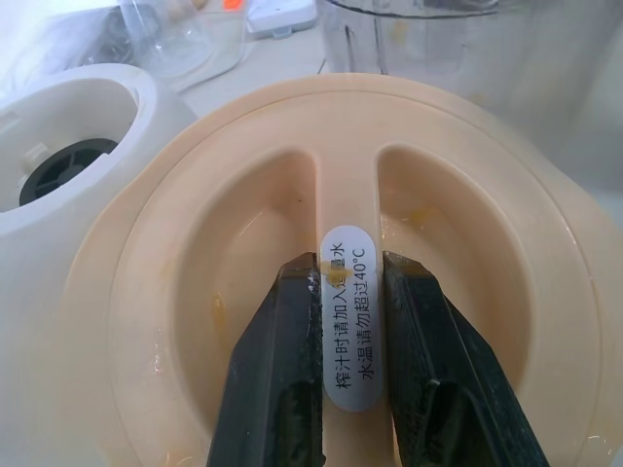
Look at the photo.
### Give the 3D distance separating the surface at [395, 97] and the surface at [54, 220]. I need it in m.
0.124 m

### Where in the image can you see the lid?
[331, 293]

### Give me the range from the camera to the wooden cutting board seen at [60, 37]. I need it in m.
Not in this picture

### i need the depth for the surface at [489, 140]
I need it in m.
0.117 m

